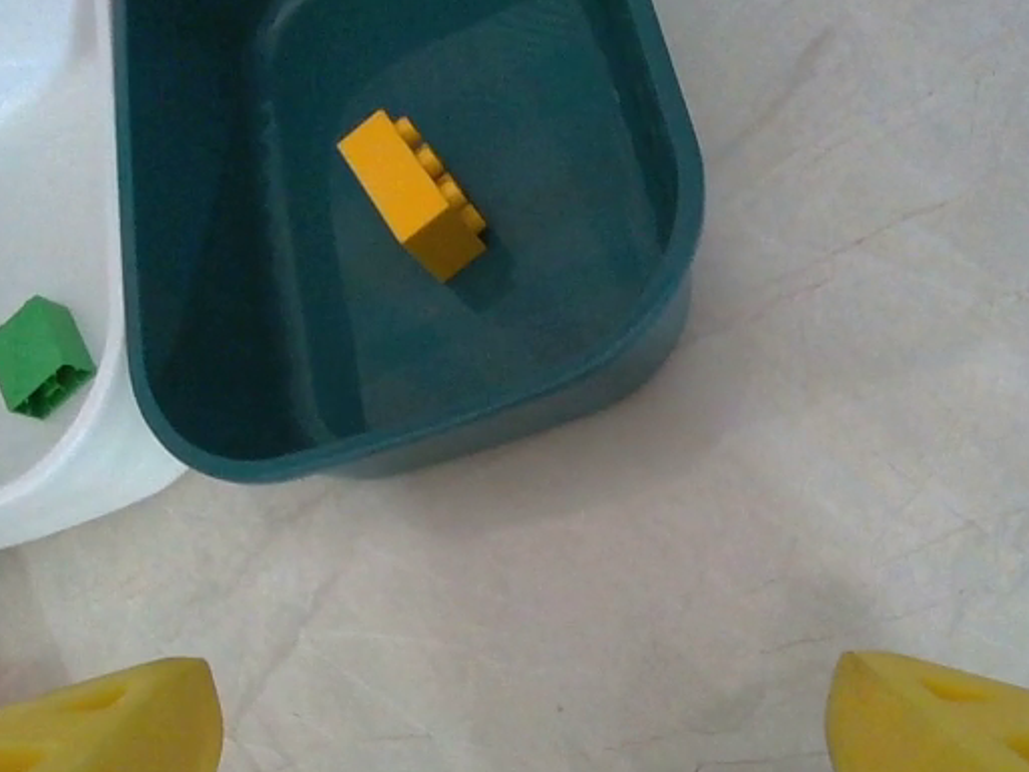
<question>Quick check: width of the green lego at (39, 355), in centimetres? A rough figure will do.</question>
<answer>roughly 4 centimetres</answer>
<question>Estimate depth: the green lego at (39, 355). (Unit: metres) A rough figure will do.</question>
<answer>0.31 metres.</answer>
